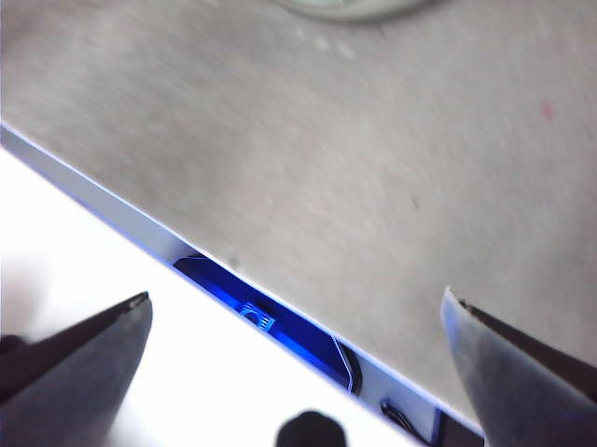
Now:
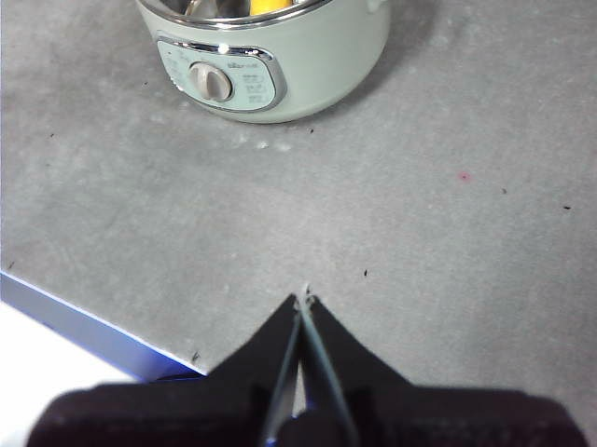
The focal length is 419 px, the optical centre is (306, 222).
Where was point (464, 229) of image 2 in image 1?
[535, 173]
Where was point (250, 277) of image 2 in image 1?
[295, 194]
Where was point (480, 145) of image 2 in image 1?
[576, 78]
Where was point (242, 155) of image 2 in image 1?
[301, 55]
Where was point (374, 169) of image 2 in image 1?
[447, 90]
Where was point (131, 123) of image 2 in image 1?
[181, 3]
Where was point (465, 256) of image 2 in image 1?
[531, 203]
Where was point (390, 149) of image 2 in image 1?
[469, 69]
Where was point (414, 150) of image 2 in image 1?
[497, 73]
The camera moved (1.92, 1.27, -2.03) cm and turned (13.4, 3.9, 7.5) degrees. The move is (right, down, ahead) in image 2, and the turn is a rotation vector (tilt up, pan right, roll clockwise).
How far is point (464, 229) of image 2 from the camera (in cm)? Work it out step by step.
Same point in image 1: (535, 173)
Lens distortion: small
Corrected for the turn = (535, 173) rotated by (-13.4, -3.9, -7.5) degrees = (496, 245)
Parallax in x = 496 - 464 = 32 px
Pixels from centre = 496 - 306 = 190 px
Depth = (focal length · move right - pixels from centre · move ahead) / parallax = (419 · 1.92 - 190 · (-2.03)) / 32 = (804.48 - (-385.7)) / 32 = 1190.18 / 32 = 37.2 cm
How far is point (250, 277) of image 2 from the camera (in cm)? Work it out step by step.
Same point in image 1: (295, 194)
Lens distortion: small
Corrected for the turn = (295, 194) rotated by (-13.4, -3.9, -7.5) degrees = (269, 296)
Parallax in x = 269 - 250 = 19 px
Pixels from centre = 269 - 306 = -37 px
Depth = (focal length · move right - pixels from centre · move ahead) / parallax = (419 · 1.92 - (-37) · (-2.03)) / 19 = (804.48 - 75.11) / 19 = 729.37 / 19 = 38.4 cm
